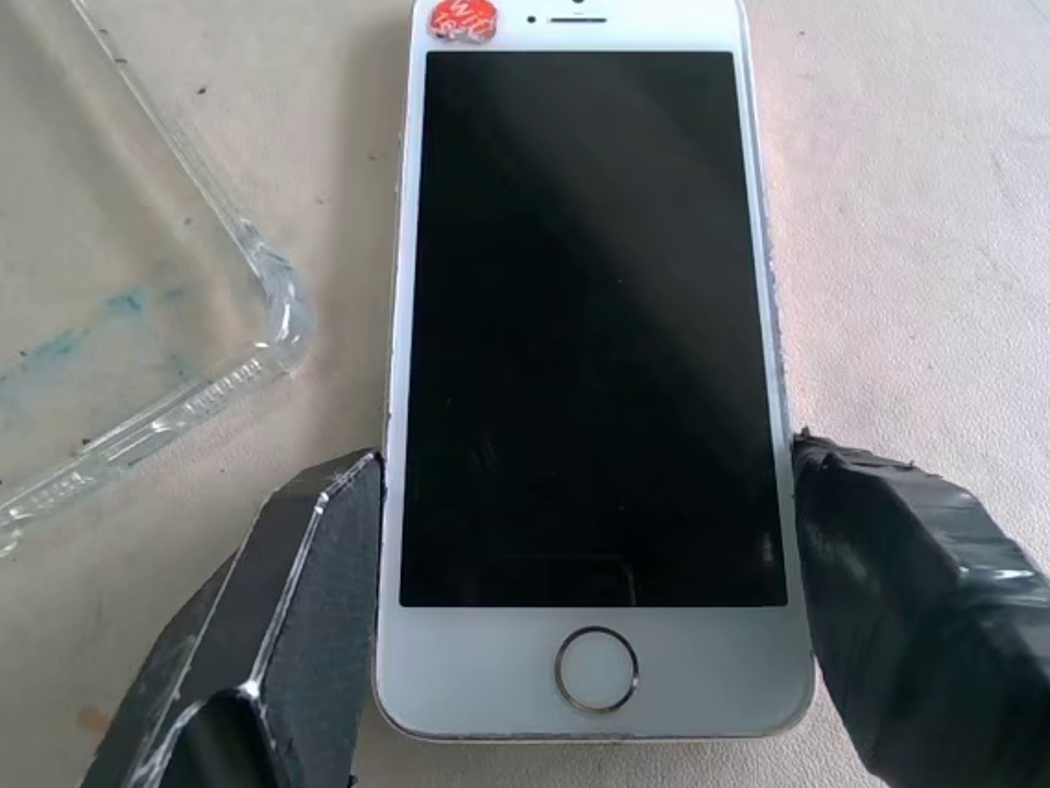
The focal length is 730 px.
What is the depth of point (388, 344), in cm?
11.0
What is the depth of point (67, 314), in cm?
11.3
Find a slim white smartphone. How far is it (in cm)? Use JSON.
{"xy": [587, 358], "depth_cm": 10.5}
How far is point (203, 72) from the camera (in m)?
0.128
